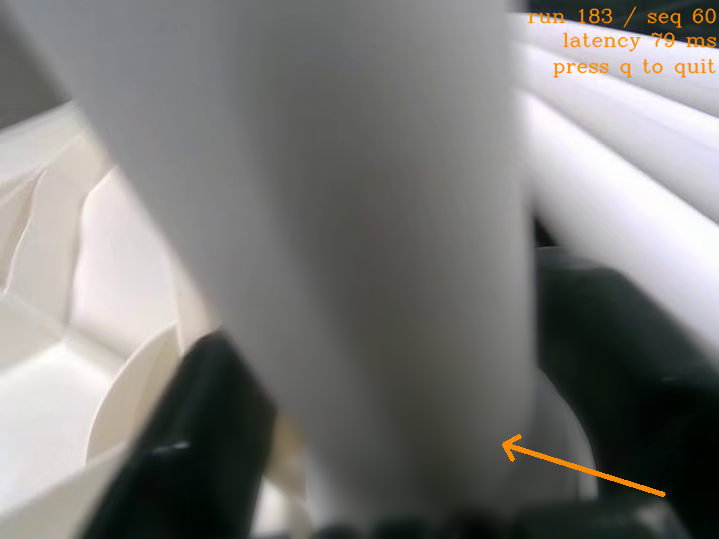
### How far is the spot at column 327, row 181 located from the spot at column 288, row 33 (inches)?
~0.5 inches

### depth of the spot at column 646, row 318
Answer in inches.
~2.4 inches

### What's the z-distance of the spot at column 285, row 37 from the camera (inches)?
~1.3 inches

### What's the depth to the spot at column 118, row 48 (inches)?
~1.4 inches

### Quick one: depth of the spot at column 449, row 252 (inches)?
~1.8 inches

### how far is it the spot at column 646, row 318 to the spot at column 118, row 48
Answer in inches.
~2.7 inches

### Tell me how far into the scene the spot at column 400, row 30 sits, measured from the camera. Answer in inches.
~1.4 inches

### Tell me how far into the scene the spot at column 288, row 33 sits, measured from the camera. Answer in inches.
~1.3 inches

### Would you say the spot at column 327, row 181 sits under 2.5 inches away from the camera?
Yes

